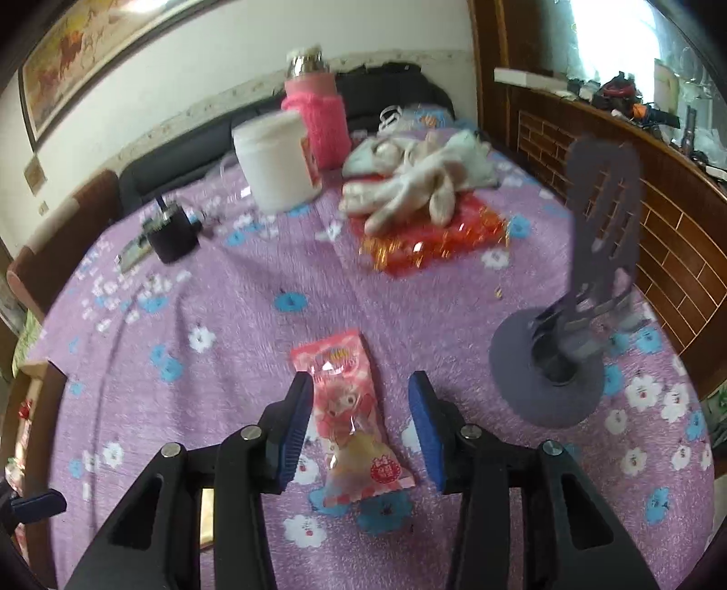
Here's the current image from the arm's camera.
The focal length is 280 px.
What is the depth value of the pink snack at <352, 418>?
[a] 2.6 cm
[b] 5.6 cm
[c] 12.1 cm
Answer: c
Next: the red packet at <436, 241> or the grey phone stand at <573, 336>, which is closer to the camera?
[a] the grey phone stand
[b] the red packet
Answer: a
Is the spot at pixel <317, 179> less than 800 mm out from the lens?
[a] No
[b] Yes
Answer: b
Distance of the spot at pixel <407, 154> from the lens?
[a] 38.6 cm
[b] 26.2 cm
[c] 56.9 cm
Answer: b
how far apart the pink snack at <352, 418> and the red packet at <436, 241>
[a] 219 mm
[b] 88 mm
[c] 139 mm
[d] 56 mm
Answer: c
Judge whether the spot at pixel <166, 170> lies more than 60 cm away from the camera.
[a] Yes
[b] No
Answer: a
